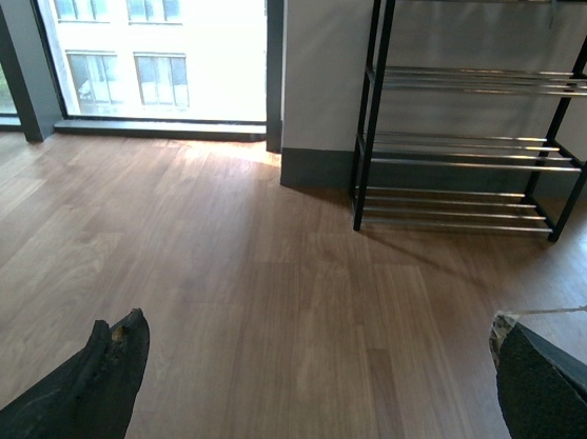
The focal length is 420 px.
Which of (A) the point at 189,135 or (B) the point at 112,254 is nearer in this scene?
(B) the point at 112,254

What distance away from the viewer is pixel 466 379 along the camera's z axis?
26.84 inches

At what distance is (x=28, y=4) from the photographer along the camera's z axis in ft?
4.790

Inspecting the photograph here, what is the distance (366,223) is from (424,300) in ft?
0.948

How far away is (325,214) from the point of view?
112.2cm

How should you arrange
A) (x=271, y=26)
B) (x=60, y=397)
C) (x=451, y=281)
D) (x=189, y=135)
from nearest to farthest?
(x=60, y=397) < (x=451, y=281) < (x=271, y=26) < (x=189, y=135)

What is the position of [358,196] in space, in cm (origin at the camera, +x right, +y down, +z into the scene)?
(16.1, -5.7, 105.1)

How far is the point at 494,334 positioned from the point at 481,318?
0.782 metres

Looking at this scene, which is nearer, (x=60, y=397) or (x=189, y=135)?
(x=60, y=397)

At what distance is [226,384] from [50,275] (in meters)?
0.488

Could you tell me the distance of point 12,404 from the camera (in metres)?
0.066

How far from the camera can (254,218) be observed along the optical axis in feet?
3.582

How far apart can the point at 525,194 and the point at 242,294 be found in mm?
901

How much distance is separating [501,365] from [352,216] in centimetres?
101.6

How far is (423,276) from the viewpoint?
2.962 ft

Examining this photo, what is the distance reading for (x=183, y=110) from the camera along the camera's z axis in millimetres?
1686

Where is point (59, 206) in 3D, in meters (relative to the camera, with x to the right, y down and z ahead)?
(-0.642, -0.035, 1.128)

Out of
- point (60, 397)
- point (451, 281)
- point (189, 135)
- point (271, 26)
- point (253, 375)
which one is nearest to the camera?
point (60, 397)

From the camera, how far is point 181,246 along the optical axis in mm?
974

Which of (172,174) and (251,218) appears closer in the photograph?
(251,218)

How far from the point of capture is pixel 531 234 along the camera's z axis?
3.461 feet

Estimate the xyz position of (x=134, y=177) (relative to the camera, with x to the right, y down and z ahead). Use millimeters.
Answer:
(-494, -131, 1292)

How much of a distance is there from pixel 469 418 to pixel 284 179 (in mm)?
837
